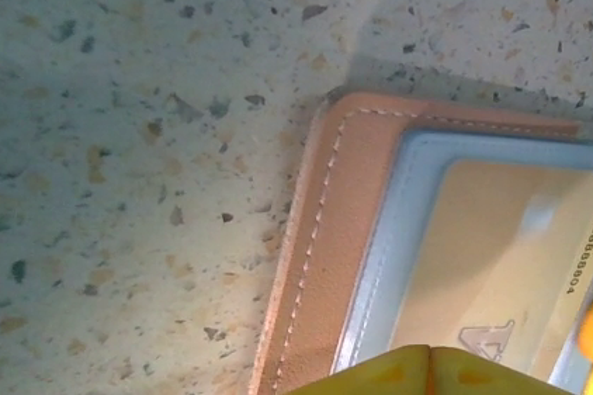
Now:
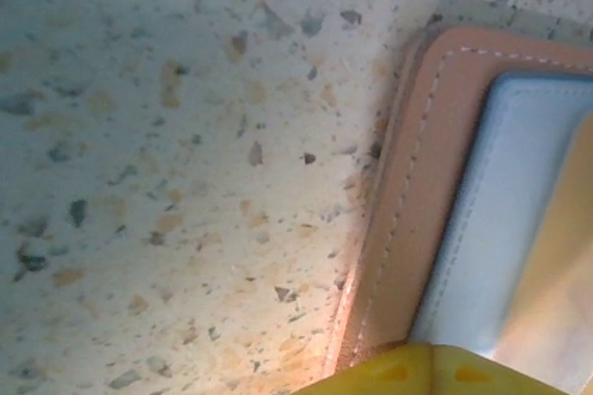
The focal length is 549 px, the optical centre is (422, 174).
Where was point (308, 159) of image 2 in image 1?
[226, 218]
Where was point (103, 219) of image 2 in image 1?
[41, 276]
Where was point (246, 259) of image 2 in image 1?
[175, 304]
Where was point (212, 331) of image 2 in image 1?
[147, 367]
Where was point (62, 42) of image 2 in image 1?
[0, 138]
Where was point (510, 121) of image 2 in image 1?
[410, 179]
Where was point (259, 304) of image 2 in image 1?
[190, 343]
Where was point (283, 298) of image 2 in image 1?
[212, 337]
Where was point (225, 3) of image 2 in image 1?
[140, 98]
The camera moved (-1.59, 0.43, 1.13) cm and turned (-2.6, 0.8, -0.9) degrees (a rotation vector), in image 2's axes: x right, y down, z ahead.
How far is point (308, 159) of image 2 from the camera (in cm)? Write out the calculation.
Same point in image 1: (226, 218)
Lens distortion: small
Without the rotation = (226, 218) rotated by (2.6, -0.8, 0.9) degrees = (217, 190)
Parallax in x = 217 − 308 = -91 px
Pixels from centre = 217 − 422 = -205 px
Depth = (focal length × move right − pixels from centre × move ahead) ÷ parallax = (549 × (-1.59) − (-205) × 1.13) ÷ (-91) = (-872.91 − (-231.65)) ÷ (-91) = -641.26 ÷ (-91) = 7.0 cm
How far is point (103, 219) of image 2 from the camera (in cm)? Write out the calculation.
Same point in image 1: (41, 276)
Lens distortion: small
Without the rotation = (41, 276) rotated by (2.6, -0.8, 0.9) degrees = (31, 245)
Parallax in x = 31 − 103 = -72 px
Pixels from centre = 31 − 422 = -391 px
Depth = (focal length × move right − pixels from centre × move ahead) ÷ parallax = (549 × (-1.59) − (-391) × 1.13) ÷ (-72) = (-872.91 − (-441.83)) ÷ (-72) = -431.08 ÷ (-72) = 6.0 cm
